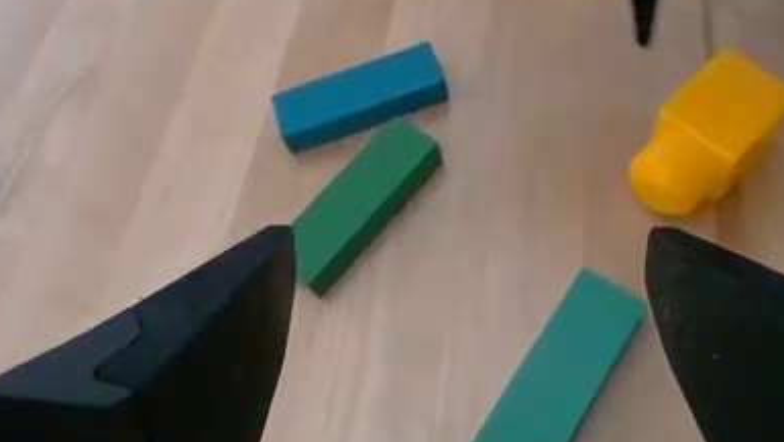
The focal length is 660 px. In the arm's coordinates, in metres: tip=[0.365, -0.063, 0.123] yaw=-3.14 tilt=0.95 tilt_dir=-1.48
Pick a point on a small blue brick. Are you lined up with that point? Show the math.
Small blue brick: pixel (332, 106)
Where the gripper would land if lowered straight down: (489, 420)
Gap right in the picture ≈ -0.057 m
Gap up in the picture ≈ 0.125 m
Picture right, in the arm's axes = (cos(yaw), sin(yaw)) = (cos(-3.14), sin(-3.14)) = (-1.000, -0.002)
Picture up, in the arm's axes = (-sin(yaw), cos(yaw)) = (0.002, -1.000)
Move = gap right × picture right + gap up × picture up = -0.057 × (-1.000, -0.002) + 0.125 × (0.002, -1.000) = (0.057, -0.125) m
New position = tip + move = (0.365, -0.063) + (0.057, -0.125) = (0.422, -0.188) m
Distance to move = √(0.057² + (-0.125)²) = 0.137 m
Lined up (within 0.02 m)? 0.137 ≥ 0.02, so no
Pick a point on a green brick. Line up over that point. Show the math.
Green brick: pixel (540, 410)
Where the gripper would land if lowered straight down: (489, 420)
Gap right in the picture ≈ 0.016 m
Gap up in the picture ≈ 0.003 m
Picture right, in the arm's axes = (cos(yaw), sin(yaw)) = (cos(-3.14), sin(-3.14)) = (-1.000, -0.002)
Picture up, in the arm's axes = (-sin(yaw), cos(yaw)) = (0.002, -1.000)
Move = gap right × picture right + gap up × picture up = 0.016 × (-1.000, -0.002) + 0.003 × (0.002, -1.000) = (-0.016, -0.003) m
New position = tip + move = (0.365, -0.063) + (-0.016, -0.003) = (0.349, -0.066) m
Distance to move = √((-0.016)² + (-0.003)²) = 0.016 m
Lined up before moving (within 0.02 m)? 0.016 < 0.02, so yes
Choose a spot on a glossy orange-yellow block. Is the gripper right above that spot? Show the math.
Glossy orange-yellow block: pixel (725, 113)
Where the gripper would land if lowered straight down: (489, 420)
Gap right in the picture ≈ 0.087 m
Gap up in the picture ≈ 0.091 m
Picture right, in the arm's axes = (cos(yaw), sin(yaw)) = (cos(-3.14), sin(-3.14)) = (-1.000, -0.002)
Picture up, in the arm's axes = (-sin(yaw), cos(yaw)) = (0.002, -1.000)
Move = gap right × picture right + gap up × picture up = 0.087 × (-1.000, -0.002) + 0.091 × (0.002, -1.000) = (-0.087, -0.091) m
New position = tip + move = (0.365, -0.063) + (-0.087, -0.091) = (0.278, -0.154) m
Distance to move = √((-0.087)² + (-0.091)²) = 0.126 m
Lined up (within 0.02 m)? 0.126 ≥ 0.02, so no
